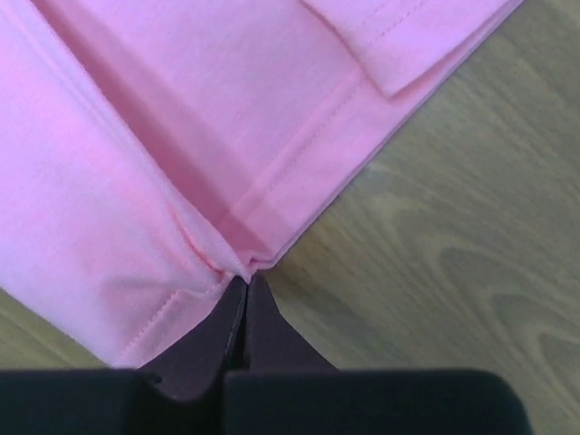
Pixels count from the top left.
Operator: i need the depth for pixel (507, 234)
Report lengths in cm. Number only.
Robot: 17.1
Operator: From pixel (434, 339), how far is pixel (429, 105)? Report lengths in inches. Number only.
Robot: 3.3
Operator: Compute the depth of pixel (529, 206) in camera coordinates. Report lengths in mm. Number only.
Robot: 169
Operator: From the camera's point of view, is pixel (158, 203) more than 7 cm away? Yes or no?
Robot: yes
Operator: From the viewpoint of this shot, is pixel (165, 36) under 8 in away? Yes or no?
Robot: yes
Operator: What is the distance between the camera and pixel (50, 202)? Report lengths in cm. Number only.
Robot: 16.2
